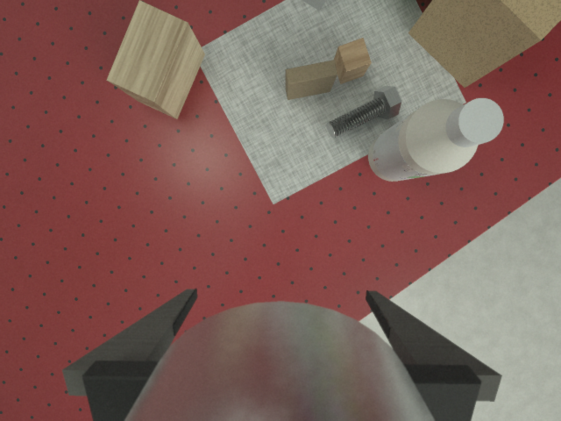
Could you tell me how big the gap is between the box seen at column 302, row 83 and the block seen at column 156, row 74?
roughly 0.105 meters
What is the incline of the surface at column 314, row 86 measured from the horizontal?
roughly 90 degrees
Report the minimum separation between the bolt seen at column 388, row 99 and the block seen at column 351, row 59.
roughly 0.025 meters
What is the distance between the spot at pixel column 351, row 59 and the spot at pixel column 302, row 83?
roughly 0.060 meters
